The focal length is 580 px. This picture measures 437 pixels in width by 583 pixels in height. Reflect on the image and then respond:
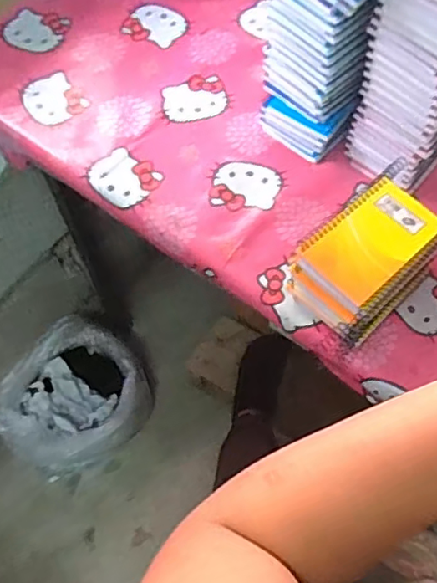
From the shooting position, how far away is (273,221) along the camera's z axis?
673mm

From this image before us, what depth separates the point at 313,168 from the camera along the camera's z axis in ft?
2.322

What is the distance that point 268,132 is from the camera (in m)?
0.729

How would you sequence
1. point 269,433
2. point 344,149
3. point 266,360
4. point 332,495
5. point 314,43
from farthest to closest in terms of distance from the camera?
1. point 266,360
2. point 269,433
3. point 344,149
4. point 314,43
5. point 332,495

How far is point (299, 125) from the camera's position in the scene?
2.306 feet

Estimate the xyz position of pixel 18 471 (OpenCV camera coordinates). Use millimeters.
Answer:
(-414, 382, 1228)

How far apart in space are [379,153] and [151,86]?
0.302 m

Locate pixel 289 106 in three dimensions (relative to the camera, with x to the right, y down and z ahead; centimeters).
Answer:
(8.6, -21.0, 70.2)

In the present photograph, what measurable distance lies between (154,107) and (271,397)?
628mm

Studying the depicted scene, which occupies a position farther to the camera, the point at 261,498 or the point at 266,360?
the point at 266,360

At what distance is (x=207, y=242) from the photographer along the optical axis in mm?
666

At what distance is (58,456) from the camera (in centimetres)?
111.1

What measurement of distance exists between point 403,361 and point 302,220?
202mm

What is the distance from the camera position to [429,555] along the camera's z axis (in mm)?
1025

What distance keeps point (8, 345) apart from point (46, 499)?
33.9 centimetres

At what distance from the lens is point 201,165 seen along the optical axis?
28.17 inches

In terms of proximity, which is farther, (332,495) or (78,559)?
(78,559)

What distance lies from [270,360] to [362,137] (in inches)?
23.24

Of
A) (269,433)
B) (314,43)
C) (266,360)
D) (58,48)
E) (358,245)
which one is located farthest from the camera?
(266,360)

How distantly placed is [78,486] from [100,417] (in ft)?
0.629

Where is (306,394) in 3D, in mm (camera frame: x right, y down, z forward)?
(183, 215, 1168)

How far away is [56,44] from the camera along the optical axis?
81.9 centimetres

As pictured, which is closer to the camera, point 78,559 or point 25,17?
point 25,17
